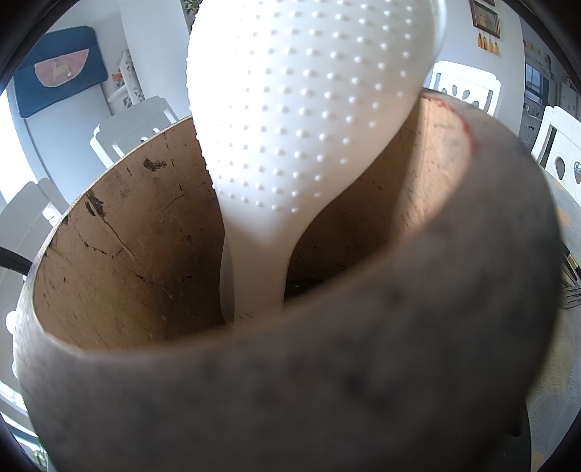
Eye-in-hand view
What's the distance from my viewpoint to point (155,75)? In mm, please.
522 mm

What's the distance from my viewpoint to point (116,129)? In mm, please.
339 mm

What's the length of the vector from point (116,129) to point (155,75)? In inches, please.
15.7 in

